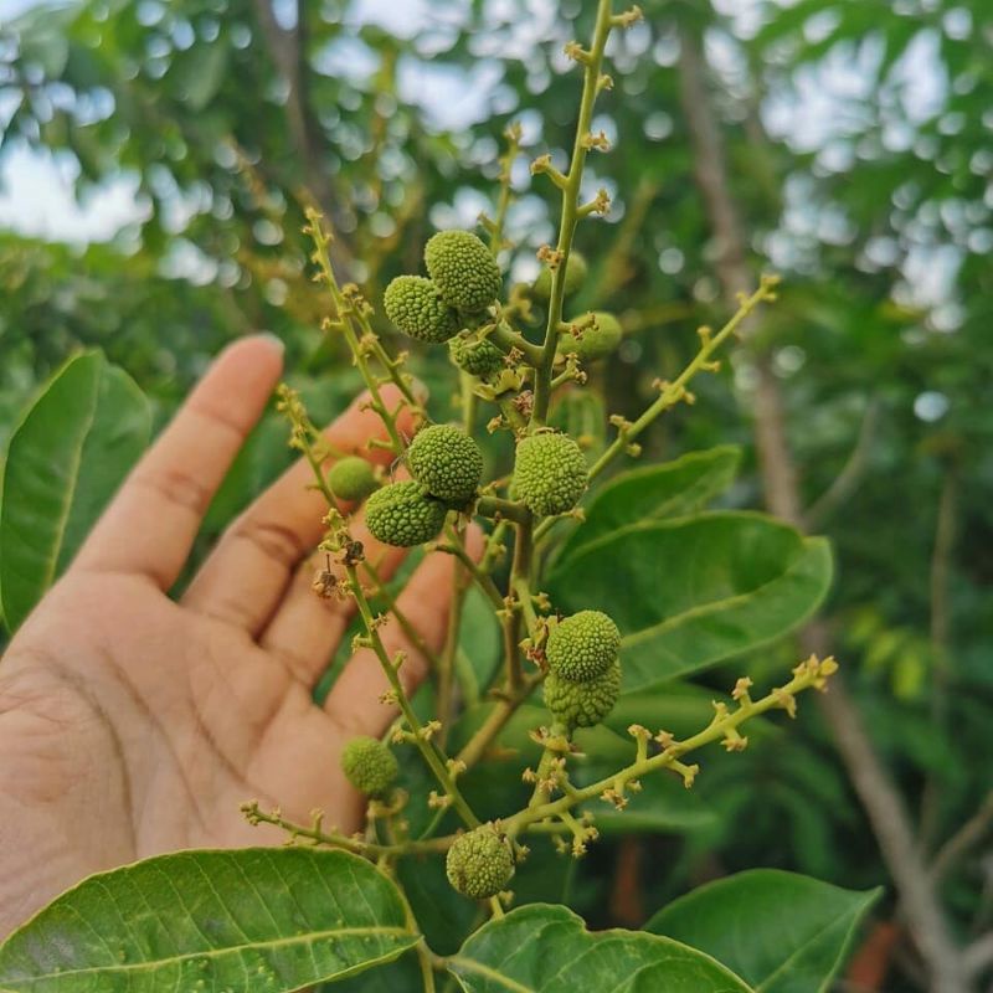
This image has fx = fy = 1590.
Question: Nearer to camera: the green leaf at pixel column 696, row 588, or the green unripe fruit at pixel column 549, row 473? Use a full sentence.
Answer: Out of the green leaf at pixel column 696, row 588 and the green unripe fruit at pixel column 549, row 473, closest to the camera is the green unripe fruit.

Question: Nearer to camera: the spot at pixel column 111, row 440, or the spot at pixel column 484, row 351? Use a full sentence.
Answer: Out of the spot at pixel column 111, row 440 and the spot at pixel column 484, row 351, closest to the camera is the spot at pixel column 484, row 351.

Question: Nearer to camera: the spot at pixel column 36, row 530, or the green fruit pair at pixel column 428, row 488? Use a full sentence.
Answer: Out of the spot at pixel column 36, row 530 and the green fruit pair at pixel column 428, row 488, closest to the camera is the green fruit pair at pixel column 428, row 488.

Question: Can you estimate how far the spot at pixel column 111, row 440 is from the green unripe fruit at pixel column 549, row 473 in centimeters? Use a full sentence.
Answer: A string stretched from the green unripe fruit at pixel column 549, row 473 to the spot at pixel column 111, row 440 would measure 21.2 centimetres.

